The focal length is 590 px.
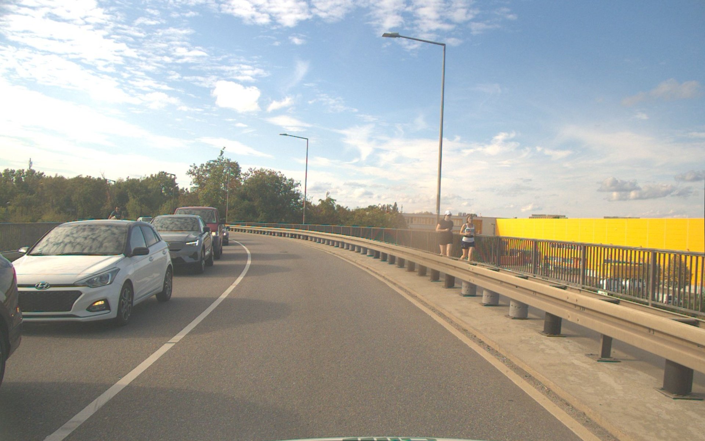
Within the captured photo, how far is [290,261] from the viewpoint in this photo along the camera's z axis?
2150 centimetres

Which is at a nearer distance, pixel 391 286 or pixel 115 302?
pixel 115 302

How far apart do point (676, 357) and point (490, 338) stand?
10.0 ft

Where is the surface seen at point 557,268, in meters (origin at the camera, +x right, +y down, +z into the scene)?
(4.66, 1.15, 13.86)

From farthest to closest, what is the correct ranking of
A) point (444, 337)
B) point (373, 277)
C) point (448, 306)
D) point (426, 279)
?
point (373, 277) → point (426, 279) → point (448, 306) → point (444, 337)

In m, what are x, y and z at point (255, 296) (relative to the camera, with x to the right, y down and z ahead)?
(-2.05, 1.50, 11.85)

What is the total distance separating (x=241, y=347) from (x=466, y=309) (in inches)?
165

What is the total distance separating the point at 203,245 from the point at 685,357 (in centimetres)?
1371

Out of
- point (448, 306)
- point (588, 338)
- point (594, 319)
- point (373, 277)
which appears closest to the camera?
point (594, 319)

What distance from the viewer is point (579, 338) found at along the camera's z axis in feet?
24.0

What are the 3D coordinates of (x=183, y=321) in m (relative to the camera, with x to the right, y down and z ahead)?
(-2.67, 1.51, 9.04)

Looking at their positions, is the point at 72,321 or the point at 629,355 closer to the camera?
the point at 629,355

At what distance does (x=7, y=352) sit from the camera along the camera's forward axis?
194 inches

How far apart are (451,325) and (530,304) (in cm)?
118

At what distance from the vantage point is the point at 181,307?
10.4m

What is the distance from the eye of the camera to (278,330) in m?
8.34

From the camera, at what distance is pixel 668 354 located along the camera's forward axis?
464cm

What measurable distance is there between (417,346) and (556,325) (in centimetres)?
181

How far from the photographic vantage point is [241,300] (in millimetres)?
11328

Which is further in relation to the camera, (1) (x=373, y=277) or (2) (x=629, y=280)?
(1) (x=373, y=277)

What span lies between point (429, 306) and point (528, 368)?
4516 mm

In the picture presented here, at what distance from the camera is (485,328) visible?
8046mm

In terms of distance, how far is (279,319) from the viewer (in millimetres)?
9267
